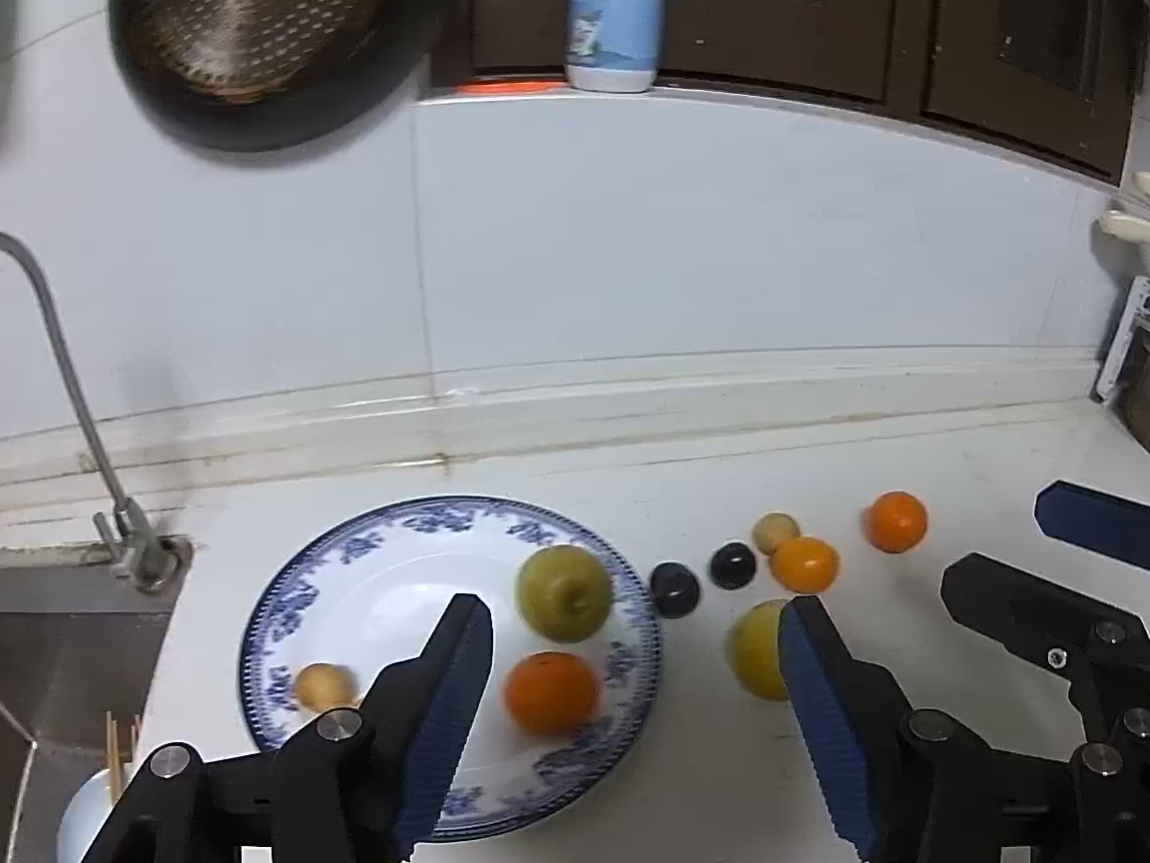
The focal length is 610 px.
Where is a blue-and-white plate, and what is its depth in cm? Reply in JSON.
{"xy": [343, 572], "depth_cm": 32.3}
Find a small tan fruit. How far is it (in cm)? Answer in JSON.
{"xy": [323, 684], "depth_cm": 24.5}
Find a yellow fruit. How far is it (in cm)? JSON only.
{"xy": [758, 652], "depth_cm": 26.7}
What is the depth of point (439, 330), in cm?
39.3
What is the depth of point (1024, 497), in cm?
43.1
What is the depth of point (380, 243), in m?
0.35
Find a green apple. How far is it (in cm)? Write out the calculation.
Position in the image: (565, 592)
Edge pixels: (518, 570), (608, 615)
Apparent size = √((608 - 518)² + (615 - 570)²) = 101 px
True size ≈ 5.0 cm
Depth = focal length · true size / apparent size = 610 · 5.0 / 101 = 30.2 cm
